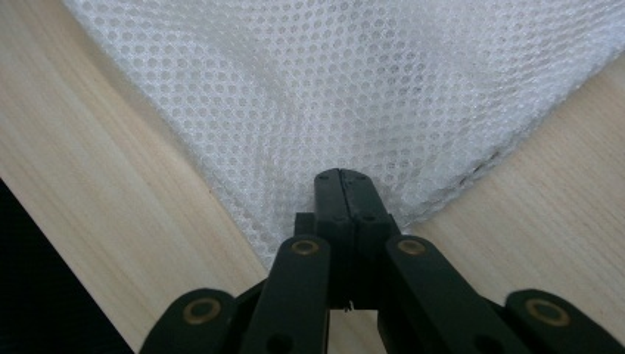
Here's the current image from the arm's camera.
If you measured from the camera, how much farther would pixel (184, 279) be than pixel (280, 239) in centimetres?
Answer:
2.0 centimeters
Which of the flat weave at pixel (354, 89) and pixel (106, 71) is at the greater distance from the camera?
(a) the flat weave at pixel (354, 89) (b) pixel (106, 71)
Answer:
b
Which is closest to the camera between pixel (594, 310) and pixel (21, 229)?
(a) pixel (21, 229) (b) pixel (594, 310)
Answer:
b
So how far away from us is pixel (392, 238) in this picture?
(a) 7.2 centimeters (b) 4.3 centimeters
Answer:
a
